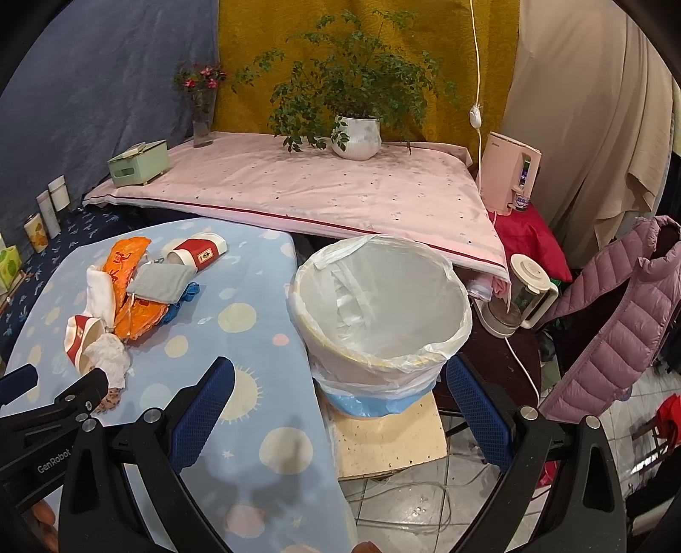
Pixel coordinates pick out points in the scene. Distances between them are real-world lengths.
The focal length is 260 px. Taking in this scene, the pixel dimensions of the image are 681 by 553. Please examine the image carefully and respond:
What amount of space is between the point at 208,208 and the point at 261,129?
790 millimetres

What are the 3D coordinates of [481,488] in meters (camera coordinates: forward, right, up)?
(0.681, 0.535, -0.775)

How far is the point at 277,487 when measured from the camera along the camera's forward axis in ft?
0.582

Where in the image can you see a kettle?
(524, 294)

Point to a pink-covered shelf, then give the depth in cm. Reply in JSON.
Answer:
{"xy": [319, 187], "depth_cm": 56.0}

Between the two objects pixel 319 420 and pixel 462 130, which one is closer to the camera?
pixel 319 420

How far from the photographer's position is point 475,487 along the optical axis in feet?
2.253

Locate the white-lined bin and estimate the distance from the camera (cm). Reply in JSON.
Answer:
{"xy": [379, 315], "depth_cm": 52.4}

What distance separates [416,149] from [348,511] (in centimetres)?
102.9

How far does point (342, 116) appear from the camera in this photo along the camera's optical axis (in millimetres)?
693

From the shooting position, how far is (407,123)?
2.688ft

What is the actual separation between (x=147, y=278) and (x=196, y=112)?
1.031 metres

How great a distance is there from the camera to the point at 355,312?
0.512m

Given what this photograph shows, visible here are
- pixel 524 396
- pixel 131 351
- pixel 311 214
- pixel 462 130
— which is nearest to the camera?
pixel 131 351

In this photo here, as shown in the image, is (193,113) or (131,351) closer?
(131,351)

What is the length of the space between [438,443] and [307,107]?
885 millimetres

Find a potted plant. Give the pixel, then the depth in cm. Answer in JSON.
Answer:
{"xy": [356, 136], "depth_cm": 67.8}

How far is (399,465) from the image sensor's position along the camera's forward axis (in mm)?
389

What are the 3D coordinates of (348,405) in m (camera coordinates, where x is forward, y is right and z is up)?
(0.289, 0.007, -0.140)

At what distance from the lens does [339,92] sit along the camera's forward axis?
2.157 feet

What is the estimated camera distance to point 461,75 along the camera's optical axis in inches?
23.15
